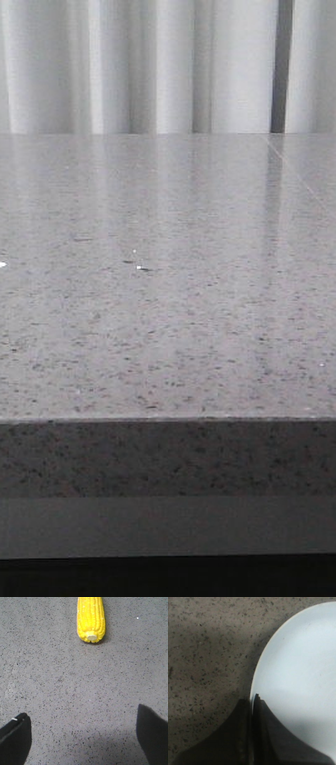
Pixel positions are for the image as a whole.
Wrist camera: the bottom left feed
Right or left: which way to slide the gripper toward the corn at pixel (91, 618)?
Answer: right
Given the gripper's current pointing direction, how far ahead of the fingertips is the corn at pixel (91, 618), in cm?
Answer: 21.4 cm
